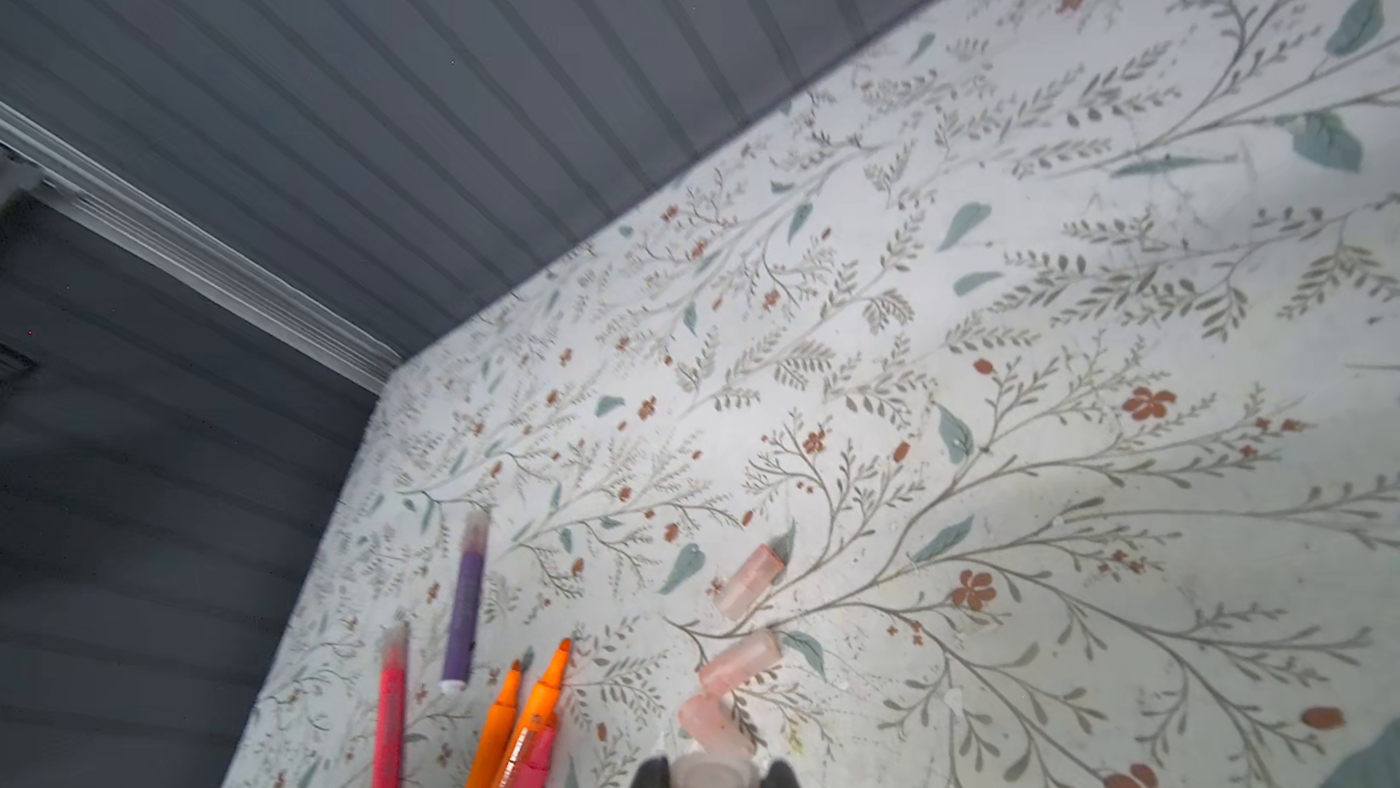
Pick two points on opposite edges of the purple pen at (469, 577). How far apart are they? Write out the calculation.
Actual size ≈ 13.3 cm
Opposite edges: (453, 688), (480, 511)
Size in the image = √((480 - 453)² + (688 - 511)²) = 179 px
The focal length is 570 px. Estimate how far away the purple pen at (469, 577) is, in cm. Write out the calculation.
Distance from the camera = focal length · actual size / size in the image = 570 · 13.3 / 179 = 42.4 cm
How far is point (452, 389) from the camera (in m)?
0.637
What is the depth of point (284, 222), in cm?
63.2
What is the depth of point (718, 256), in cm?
42.4
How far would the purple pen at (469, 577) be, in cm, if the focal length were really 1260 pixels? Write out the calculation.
Distance from the camera = focal length · actual size / size in the image = 1260 · 13.3 / 179 = 93.6 cm
